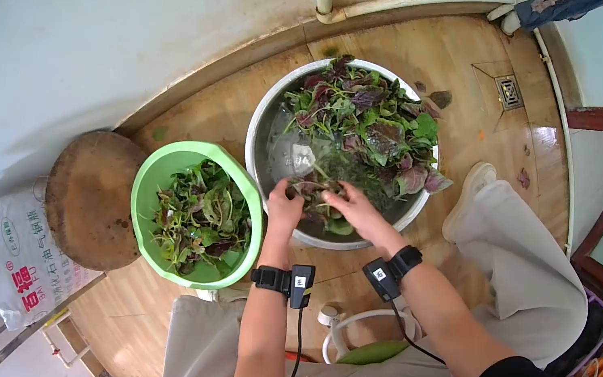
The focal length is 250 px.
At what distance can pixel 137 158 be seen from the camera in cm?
53.7

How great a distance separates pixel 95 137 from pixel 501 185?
0.84m

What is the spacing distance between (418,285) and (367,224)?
13.4 centimetres

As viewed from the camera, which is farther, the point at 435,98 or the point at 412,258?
the point at 435,98

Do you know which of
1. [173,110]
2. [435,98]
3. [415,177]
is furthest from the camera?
[173,110]

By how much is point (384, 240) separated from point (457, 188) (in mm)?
326

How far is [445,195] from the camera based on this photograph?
0.55 meters

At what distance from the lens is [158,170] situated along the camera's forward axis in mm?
573

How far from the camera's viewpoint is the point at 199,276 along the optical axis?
575 millimetres

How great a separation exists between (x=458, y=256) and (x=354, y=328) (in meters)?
0.36

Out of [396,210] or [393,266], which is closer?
[393,266]

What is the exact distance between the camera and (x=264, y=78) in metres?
0.56

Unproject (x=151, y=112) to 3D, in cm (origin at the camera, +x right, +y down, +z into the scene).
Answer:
(-38.7, -20.6, 54.2)

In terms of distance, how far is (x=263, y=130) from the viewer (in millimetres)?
501

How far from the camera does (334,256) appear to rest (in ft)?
1.99

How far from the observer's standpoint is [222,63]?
48.4 cm

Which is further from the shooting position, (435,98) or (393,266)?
(435,98)

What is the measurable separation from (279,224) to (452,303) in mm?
297

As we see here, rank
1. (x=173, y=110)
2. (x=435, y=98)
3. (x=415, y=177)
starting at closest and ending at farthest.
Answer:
1. (x=415, y=177)
2. (x=435, y=98)
3. (x=173, y=110)

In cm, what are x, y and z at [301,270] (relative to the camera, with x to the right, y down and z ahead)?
(0.0, 12.3, 36.3)

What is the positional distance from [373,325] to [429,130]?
55.0 cm

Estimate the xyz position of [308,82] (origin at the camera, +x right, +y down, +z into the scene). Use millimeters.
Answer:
(15, -212, 463)

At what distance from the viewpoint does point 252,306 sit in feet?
1.11
